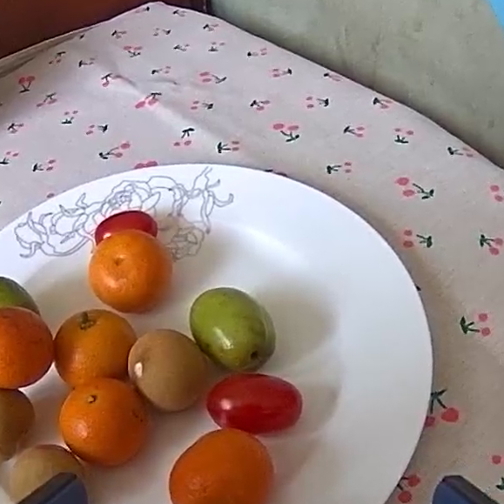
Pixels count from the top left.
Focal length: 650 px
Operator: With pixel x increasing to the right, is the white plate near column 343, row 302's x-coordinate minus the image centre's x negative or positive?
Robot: Positive
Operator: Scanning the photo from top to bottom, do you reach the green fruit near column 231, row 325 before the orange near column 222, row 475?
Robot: Yes
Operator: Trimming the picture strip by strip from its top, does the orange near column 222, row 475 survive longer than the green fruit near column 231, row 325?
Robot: Yes
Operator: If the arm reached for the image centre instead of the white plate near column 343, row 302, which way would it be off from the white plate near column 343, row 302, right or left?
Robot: Left
